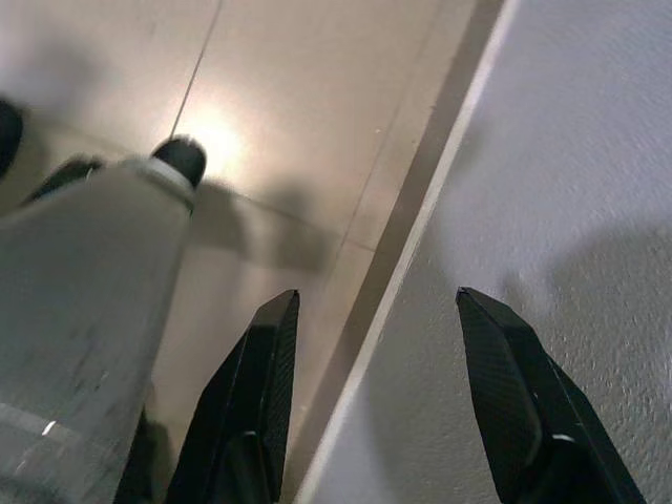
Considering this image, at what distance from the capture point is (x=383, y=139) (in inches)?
25.28

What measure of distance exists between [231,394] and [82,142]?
592 millimetres

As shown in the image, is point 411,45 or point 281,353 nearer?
point 281,353

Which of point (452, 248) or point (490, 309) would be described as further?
point (452, 248)

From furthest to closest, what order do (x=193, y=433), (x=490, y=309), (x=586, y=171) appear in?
(x=586, y=171) > (x=490, y=309) > (x=193, y=433)

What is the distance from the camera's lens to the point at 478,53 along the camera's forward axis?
0.581 meters

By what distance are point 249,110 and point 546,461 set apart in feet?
1.911

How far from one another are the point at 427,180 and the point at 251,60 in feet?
0.966

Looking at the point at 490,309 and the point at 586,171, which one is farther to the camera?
the point at 586,171

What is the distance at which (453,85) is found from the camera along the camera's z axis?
61.5 cm

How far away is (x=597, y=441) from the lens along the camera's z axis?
0.068 meters

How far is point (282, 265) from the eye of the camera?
630mm

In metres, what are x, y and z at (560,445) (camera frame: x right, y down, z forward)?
(0.036, 0.032, 0.067)

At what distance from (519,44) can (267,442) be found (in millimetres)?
561

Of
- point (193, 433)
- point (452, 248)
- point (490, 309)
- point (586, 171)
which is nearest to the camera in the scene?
point (193, 433)

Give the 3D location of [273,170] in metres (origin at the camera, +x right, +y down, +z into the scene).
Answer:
(-0.089, -0.108, 0.607)

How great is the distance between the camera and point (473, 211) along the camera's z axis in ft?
1.622

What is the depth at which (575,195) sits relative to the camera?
333mm

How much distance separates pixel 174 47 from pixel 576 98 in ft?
1.587

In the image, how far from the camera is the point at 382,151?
64.3cm

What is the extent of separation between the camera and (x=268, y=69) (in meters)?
0.587

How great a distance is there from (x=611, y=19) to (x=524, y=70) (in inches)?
4.60

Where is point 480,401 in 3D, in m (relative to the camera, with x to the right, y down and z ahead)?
(0.032, 0.035, 0.095)
